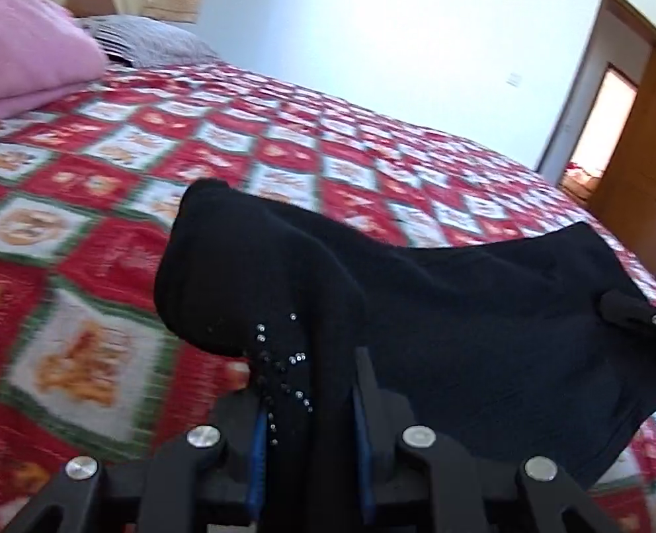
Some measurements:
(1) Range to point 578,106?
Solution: 369.6 centimeters
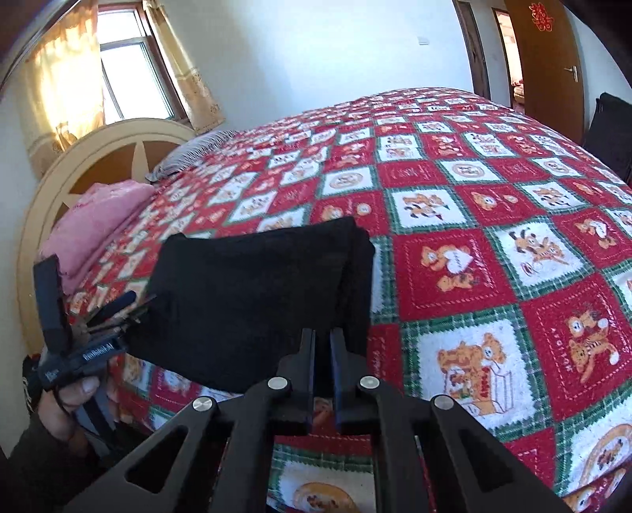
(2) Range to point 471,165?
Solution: 29.6 centimeters
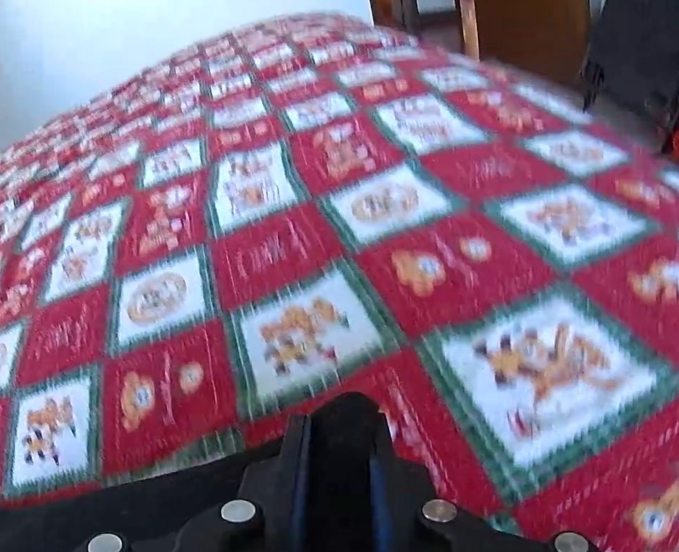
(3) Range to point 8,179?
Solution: 74.3 centimeters
